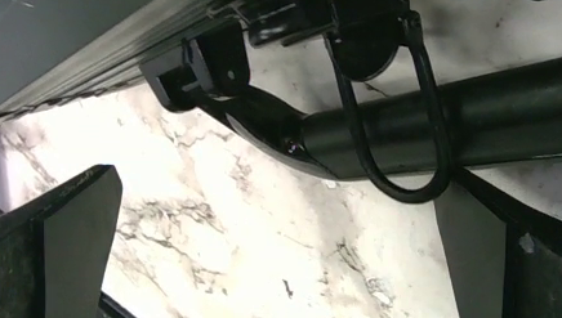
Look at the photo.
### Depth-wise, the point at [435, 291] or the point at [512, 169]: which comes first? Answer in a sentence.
The point at [512, 169] sits closer.

